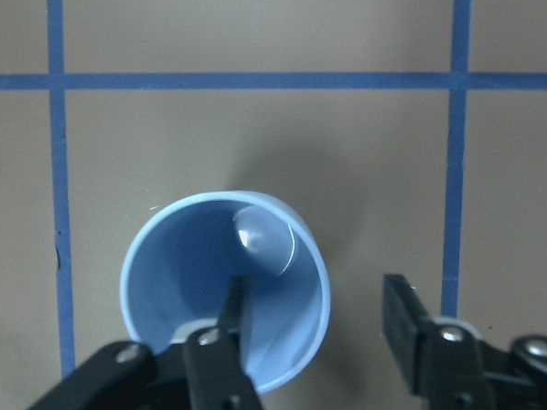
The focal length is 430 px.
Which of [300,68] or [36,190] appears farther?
[36,190]

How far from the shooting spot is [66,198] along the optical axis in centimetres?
26.6

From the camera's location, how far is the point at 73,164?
263mm

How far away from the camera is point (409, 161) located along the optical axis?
0.802ft

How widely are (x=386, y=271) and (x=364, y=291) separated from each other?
1.8 centimetres

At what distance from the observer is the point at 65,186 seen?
26.6cm

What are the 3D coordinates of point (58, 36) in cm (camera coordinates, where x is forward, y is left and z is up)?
(25.5, 12.7, 10.0)

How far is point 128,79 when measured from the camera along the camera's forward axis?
0.834 feet

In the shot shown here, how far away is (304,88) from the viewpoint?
0.805 ft

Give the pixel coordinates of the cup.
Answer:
(224, 282)

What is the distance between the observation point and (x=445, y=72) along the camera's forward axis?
0.237 meters

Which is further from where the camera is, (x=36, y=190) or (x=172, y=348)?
(x=36, y=190)

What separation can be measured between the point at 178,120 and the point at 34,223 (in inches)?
4.42

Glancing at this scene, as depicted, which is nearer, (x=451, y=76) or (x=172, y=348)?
(x=172, y=348)

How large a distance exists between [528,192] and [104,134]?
0.250 metres

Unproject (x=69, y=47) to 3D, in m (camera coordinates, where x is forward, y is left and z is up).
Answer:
(0.255, 0.120, 0.093)

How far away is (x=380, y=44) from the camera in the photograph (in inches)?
9.40

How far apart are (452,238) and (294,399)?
0.453 ft
